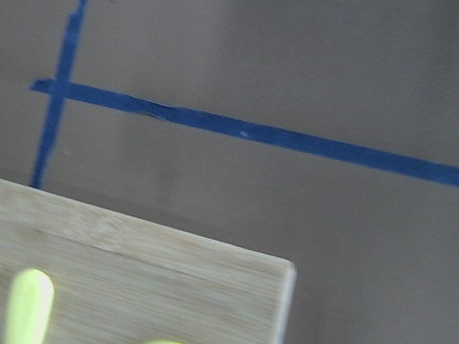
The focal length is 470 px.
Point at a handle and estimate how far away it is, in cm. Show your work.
Position in the image: (32, 287)
Opposite edges: (6, 322), (46, 327)
Size in the image = sqrt((46 - 6)^2 + (327 - 322)^2) = 40 px
Actual size: about 2.1 cm
Distance = focal length * actual size / size in the image = 470 * 2.1 / 40 = 24.7 cm
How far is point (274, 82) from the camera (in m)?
0.260
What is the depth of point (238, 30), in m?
0.265
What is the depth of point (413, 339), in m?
0.240
